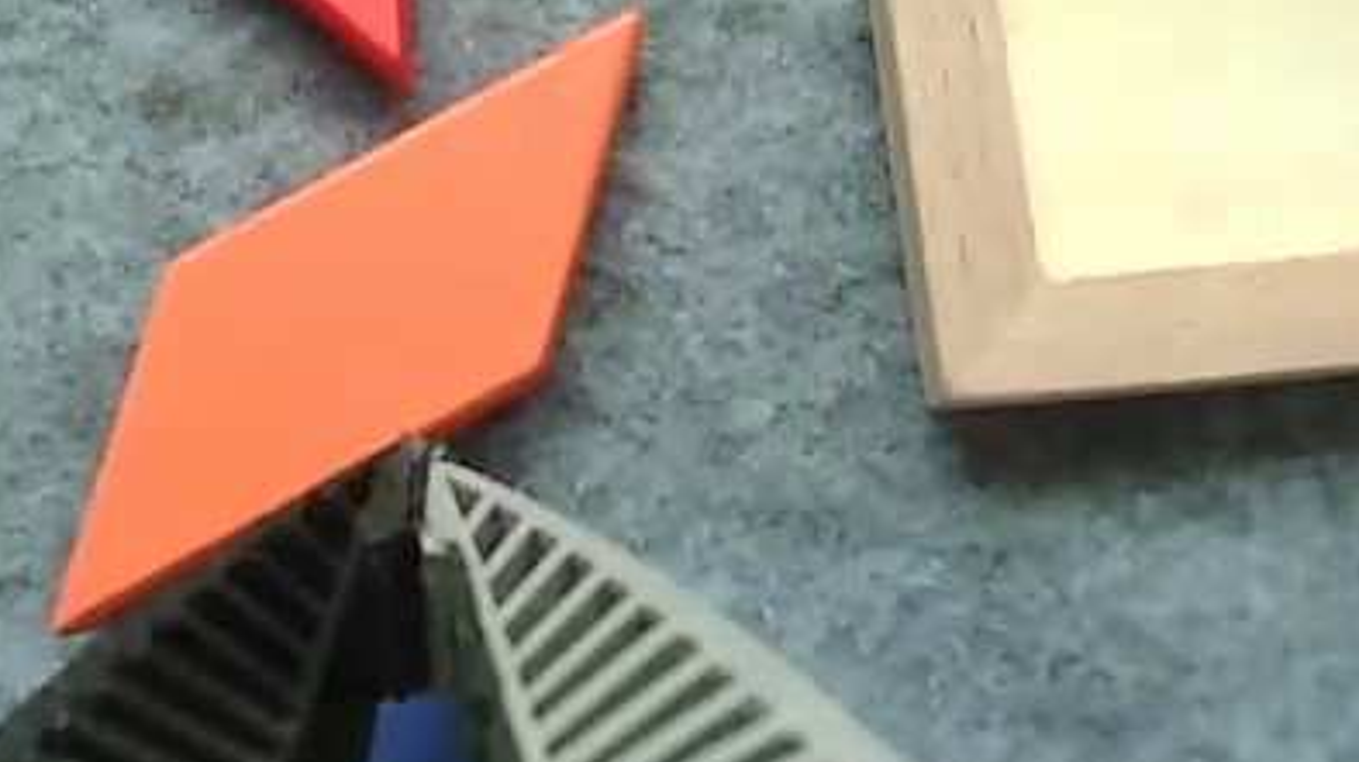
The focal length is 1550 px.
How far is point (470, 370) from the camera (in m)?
0.136
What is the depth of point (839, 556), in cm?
13.8
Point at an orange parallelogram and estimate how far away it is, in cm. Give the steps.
Pixel: (384, 305)
Endpoints: (281, 200), (409, 432)
Span in the image = √((409 - 281)² + (432 - 200)²) = 265 px
True span ≈ 2.4 cm
Depth = focal length · true span / span in the image = 1550 · 2.4 / 265 = 14.0 cm
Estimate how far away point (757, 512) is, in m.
0.140
